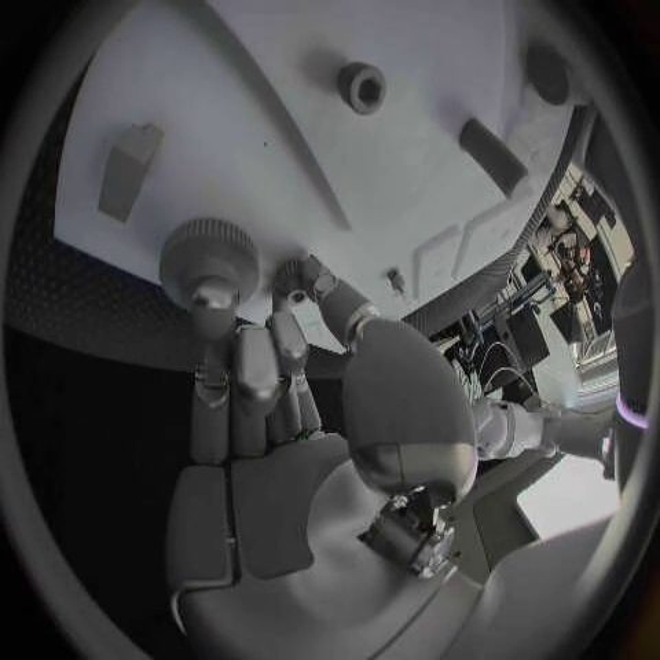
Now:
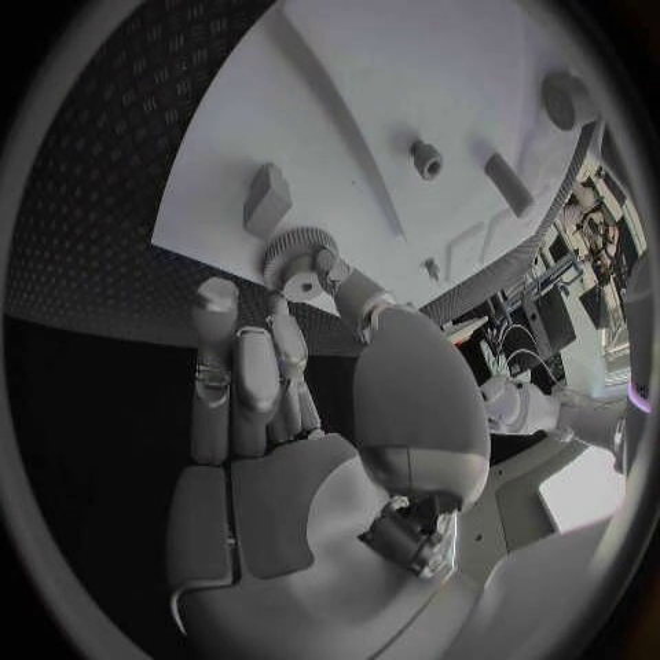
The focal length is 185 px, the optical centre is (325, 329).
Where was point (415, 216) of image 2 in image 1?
[363, 197]
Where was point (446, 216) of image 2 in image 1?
[408, 204]
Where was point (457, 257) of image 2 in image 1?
[426, 269]
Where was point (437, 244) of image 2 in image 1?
[402, 250]
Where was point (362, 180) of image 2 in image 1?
[277, 142]
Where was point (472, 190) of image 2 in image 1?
[443, 169]
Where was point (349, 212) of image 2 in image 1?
[267, 191]
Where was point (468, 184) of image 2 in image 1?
[437, 158]
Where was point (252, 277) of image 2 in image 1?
[159, 281]
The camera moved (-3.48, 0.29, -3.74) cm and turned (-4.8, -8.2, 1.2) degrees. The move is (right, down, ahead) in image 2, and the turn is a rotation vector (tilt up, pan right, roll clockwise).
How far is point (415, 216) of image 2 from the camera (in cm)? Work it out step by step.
In image 1: (363, 197)
Lens distortion: too large to triangulate
Estimated depth ≈ 11.4 cm
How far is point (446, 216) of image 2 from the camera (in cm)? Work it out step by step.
In image 1: (408, 204)
Lens distortion: too large to triangulate
Estimated depth ≈ 12.0 cm
